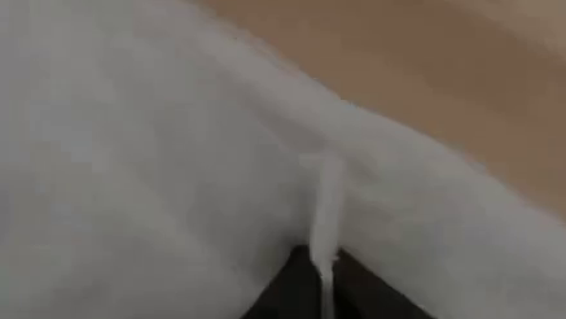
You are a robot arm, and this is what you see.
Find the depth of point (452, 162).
11 cm
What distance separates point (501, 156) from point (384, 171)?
3 cm
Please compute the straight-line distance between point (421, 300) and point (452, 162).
4 cm
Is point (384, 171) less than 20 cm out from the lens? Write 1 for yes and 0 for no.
1
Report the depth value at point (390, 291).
8 cm
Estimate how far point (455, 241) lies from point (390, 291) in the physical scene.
4 cm
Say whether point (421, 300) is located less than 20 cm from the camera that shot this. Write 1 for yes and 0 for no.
1
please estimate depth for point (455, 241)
10 cm
